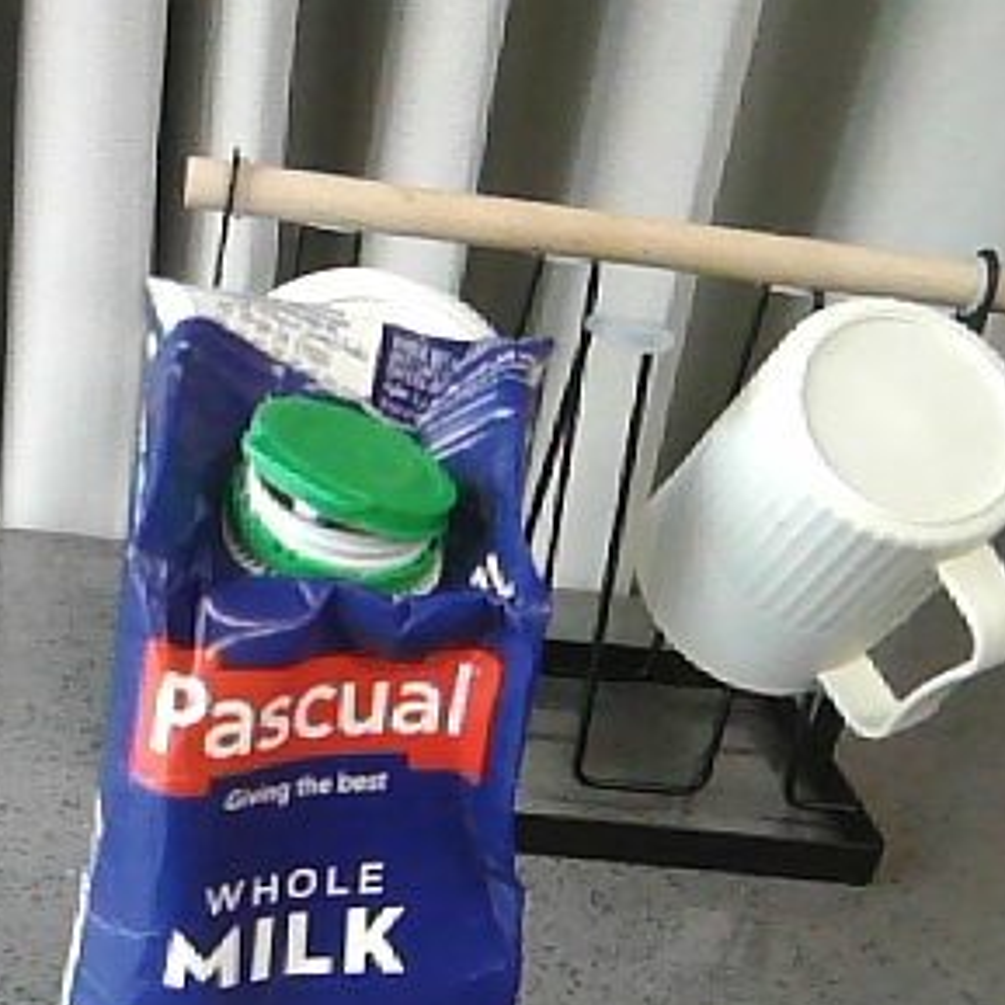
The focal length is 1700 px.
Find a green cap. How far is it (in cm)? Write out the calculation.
Position in the image: (339, 460)
Edges: (255, 419), (448, 516)
Span in the image = sqrt((448 - 255)^2 + (516 - 419)^2) = 216 px
Physical span ≈ 2.9 cm
Depth = focal length * physical span / span in the image = 1700 * 2.9 / 216 = 22.8 cm
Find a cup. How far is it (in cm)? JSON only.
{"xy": [846, 495], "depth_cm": 43.4}
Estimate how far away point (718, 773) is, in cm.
56.9
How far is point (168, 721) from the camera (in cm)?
22.0
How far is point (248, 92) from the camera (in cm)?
58.0
